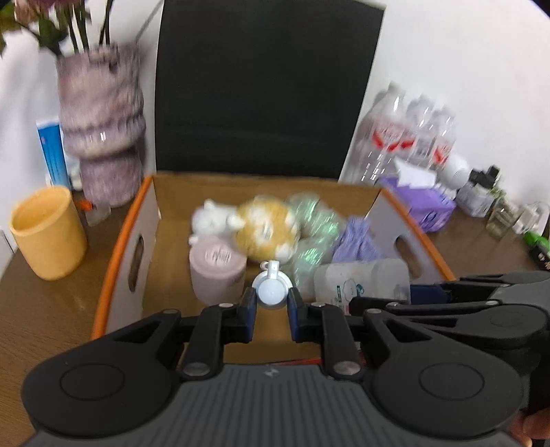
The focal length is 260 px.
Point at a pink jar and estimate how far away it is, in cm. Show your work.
Position in the image: (217, 272)
Edges: (190, 272), (245, 268)
Apparent size = √((245 − 190)² + (272 − 268)²) = 55 px
Real size ≈ 5.2 cm
Depth = focal length × real size ÷ apparent size = 260 × 5.2 ÷ 55 = 24.6 cm
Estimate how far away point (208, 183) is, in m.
0.31
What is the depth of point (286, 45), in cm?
23.1
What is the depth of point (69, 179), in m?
0.33
